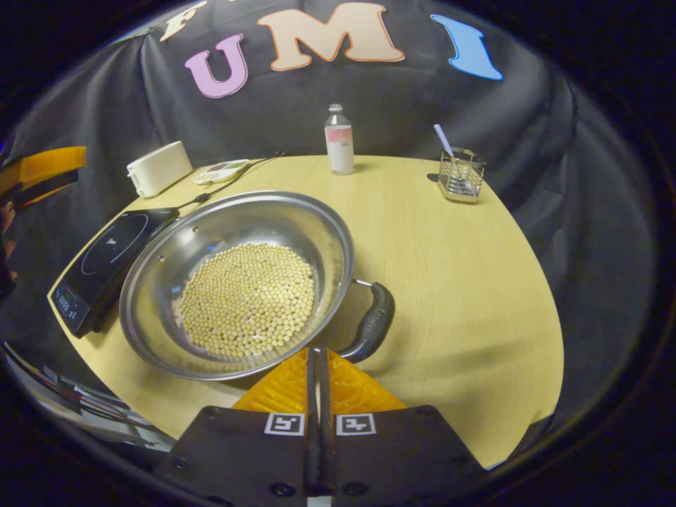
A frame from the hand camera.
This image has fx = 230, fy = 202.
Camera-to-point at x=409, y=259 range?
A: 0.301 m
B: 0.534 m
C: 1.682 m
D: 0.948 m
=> A
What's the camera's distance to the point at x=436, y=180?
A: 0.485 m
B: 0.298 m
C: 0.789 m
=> A
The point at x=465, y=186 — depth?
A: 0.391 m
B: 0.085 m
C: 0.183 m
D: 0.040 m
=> A
